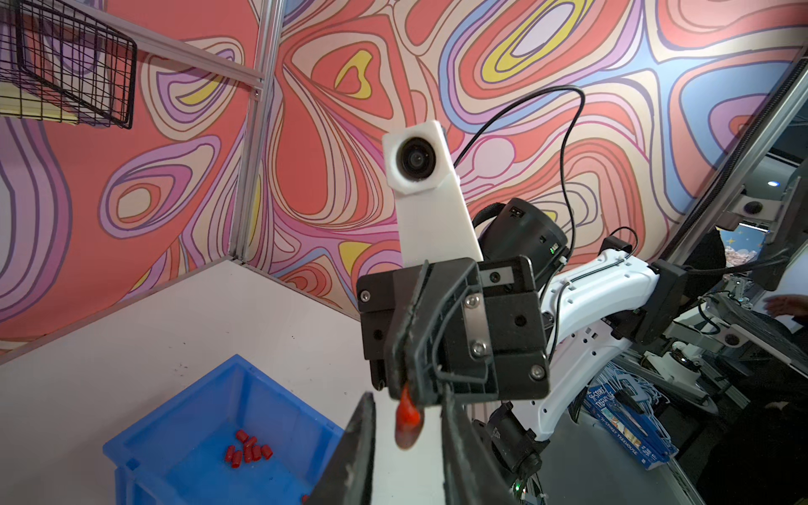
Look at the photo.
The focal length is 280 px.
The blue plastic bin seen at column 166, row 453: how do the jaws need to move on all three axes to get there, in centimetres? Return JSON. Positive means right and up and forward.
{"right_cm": -29.5, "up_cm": -28.0, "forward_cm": 14.1}

